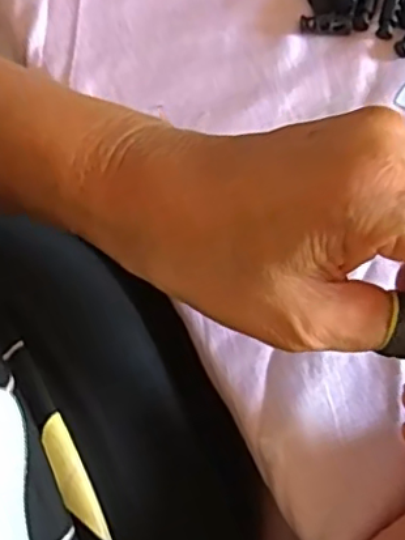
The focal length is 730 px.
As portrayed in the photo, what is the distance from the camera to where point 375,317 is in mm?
223

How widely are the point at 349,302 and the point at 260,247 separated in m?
0.035

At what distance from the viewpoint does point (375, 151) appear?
195 millimetres

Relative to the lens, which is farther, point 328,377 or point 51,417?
point 328,377

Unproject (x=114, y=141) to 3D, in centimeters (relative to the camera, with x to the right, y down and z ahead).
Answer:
(-2.8, -4.1, 23.6)

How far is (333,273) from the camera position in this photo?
0.219 metres

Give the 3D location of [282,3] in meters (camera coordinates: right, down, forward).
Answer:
(0.040, -0.131, 0.361)

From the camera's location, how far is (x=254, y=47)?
14.03 inches

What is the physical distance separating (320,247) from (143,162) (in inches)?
2.46

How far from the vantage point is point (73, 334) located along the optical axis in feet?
0.943

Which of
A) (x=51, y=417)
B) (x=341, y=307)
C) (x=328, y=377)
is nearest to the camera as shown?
(x=341, y=307)

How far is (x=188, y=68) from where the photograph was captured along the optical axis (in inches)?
13.99

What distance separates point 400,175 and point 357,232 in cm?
1.9

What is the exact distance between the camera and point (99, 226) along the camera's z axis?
236mm

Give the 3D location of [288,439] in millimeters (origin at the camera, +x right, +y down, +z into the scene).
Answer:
(35, 70, 297)

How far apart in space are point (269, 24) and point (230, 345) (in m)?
0.161

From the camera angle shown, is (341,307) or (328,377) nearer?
(341,307)

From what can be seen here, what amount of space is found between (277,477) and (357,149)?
0.154m

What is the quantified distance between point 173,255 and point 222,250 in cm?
2.0

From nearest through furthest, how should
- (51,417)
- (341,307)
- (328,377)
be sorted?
(341,307), (51,417), (328,377)

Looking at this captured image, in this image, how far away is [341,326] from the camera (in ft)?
0.724

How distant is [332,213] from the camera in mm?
196
